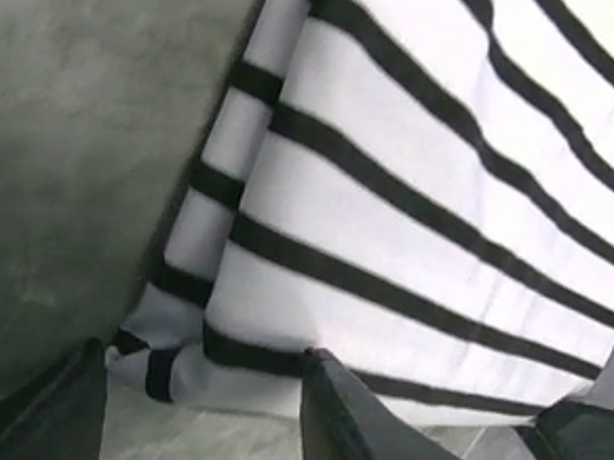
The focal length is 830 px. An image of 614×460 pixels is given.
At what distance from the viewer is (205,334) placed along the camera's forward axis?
0.144 meters

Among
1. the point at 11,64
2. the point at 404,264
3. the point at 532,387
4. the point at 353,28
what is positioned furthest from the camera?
the point at 532,387

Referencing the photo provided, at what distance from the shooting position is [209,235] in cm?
14.7

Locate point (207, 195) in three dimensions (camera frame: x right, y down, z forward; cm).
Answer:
(-1.8, -0.6, 14.6)

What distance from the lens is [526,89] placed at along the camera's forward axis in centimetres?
19.7

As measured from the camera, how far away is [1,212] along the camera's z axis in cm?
12.2

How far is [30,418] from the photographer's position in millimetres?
101

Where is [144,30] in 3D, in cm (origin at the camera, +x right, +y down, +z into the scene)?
(-2.5, -3.1, 12.9)

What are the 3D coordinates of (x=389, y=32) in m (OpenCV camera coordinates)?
(0.014, -0.033, 0.143)

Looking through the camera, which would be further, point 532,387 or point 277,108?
point 532,387

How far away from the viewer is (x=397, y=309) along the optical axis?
0.575ft

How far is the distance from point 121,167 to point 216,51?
26 mm

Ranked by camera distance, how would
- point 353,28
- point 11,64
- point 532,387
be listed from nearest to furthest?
point 11,64 → point 353,28 → point 532,387

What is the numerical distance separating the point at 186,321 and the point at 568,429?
0.170m

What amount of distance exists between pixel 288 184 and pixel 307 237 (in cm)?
1.1

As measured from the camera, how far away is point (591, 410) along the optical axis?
0.276 metres

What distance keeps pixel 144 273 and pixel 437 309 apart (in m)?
0.072

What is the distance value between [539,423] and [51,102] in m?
0.208

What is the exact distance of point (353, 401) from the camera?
0.376 feet

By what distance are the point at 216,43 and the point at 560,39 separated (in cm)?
9.5

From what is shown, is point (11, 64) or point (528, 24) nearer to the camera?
point (11, 64)

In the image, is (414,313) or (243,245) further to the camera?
(414,313)

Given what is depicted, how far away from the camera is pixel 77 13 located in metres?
0.119
